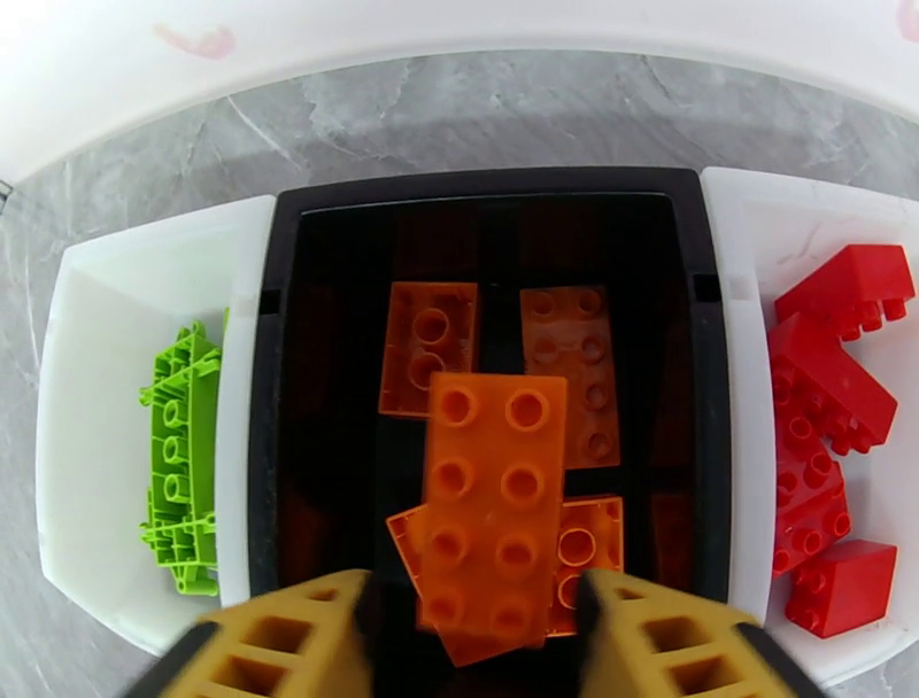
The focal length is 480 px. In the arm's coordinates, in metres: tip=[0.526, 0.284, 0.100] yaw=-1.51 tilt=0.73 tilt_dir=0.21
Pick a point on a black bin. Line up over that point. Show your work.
Black bin: at (262, 380)
Where the gripper would land: (507, 537)
Offset right in the picture ≈ -0.058 m
Offset up in the picture ≈ 0.048 m
Picture right, in the arm's axes = (cos(yaw), sin(yaw)) = (cos(-1.51), sin(-1.51)) = (0.061, -0.998)
Picture up, in the arm's axes = (-sin(yaw), cos(yaw)) = (0.998, 0.061)
Move = offset right × picture right + offset up × picture up = -0.058 × (0.061, -0.998) + 0.048 × (0.998, 0.061) = (0.044, 0.061) m
Goal = tip + move = (0.526, 0.284) + (0.044, 0.061) = (0.570, 0.345) m
Length of the move = √(0.044² + 0.061²) = 0.075 m
Lined up to begin with (within 0.02 m)? 0.075 ≥ 0.02, so no
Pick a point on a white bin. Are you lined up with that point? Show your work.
White bin: at (82, 380)
Where the gripper would land: (507, 537)
Offset right in the picture ≈ -0.172 m
Offset up in the picture ≈ 0.052 m
Picture right, in the arm's axes = (cos(yaw), sin(yaw)) = (cos(-1.51), sin(-1.51)) = (0.061, -0.998)
Picture up, in the arm's axes = (-sin(yaw), cos(yaw)) = (0.998, 0.061)
Move = offset right × picture right + offset up × picture up = -0.172 × (0.061, -0.998) + 0.052 × (0.998, 0.061) = (0.041, 0.175) m
Goal = tip + move = (0.526, 0.284) + (0.041, 0.175) = (0.567, 0.459) m
Length of the move = √(0.041² + 0.175²) = 0.180 m
Lined up (within 0.02 m)? 0.180 ≥ 0.02, so no
